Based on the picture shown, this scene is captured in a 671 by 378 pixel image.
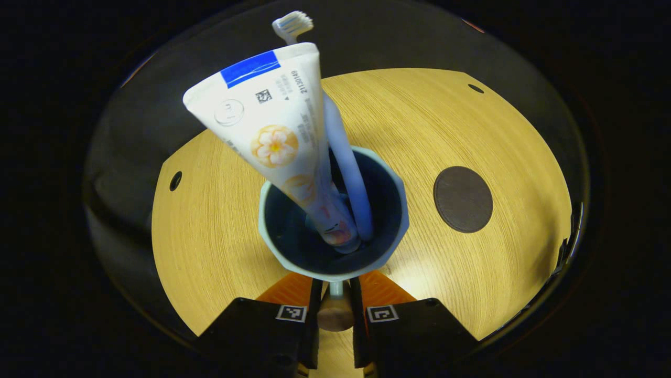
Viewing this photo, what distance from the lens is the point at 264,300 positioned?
0.247 feet

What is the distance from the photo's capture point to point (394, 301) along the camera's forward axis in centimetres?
7.2

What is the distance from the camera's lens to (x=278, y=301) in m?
0.07

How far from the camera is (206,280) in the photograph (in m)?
0.22
